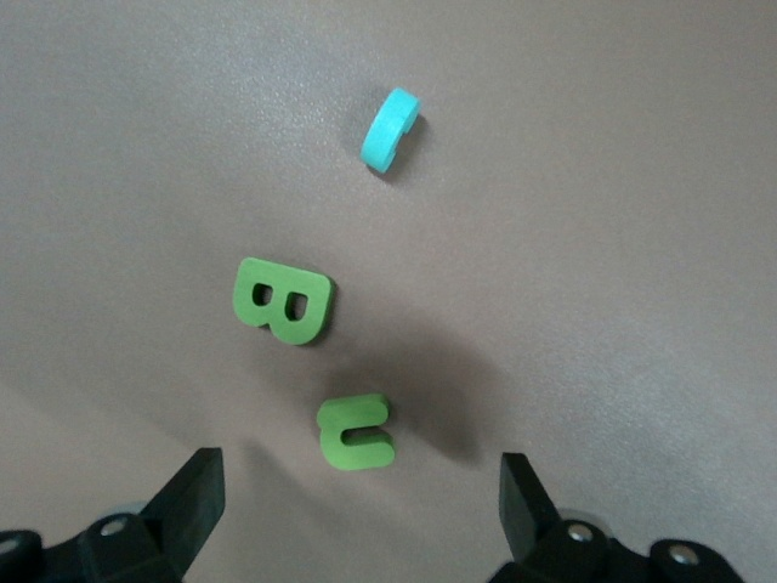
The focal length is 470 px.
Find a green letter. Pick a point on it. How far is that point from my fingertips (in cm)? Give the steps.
Where the fingertips would meet: pixel (362, 474), depth ≈ 16.4 cm
Green letter: pixel (271, 290), depth ≈ 15.8 cm
Forward = object depth - fingertip depth = 15.8 - 16.4 = -0.6 cm
Right of the fingertips ≈ -3.0 cm
Down from the fingertips ≈ -6.4 cm
Distance = sqrt(forward^2 + right^2 + down^2) = sqrt((-0.6)^2 + (-3.0)^2 + (-6.4)^2) = 7.1 cm
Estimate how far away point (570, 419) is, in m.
0.16
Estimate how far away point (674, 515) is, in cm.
16.4
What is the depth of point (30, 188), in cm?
16.0
